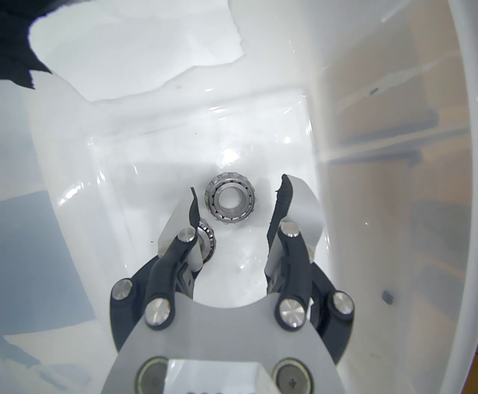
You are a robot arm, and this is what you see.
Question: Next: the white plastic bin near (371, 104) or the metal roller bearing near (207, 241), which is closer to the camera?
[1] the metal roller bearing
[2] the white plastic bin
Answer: 2

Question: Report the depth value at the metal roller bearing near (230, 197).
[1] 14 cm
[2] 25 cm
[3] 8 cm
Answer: 1

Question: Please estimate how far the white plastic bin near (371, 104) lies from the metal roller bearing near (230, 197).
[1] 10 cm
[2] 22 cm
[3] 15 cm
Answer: 1

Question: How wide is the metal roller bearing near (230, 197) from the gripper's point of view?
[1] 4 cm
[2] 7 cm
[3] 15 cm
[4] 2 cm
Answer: 1

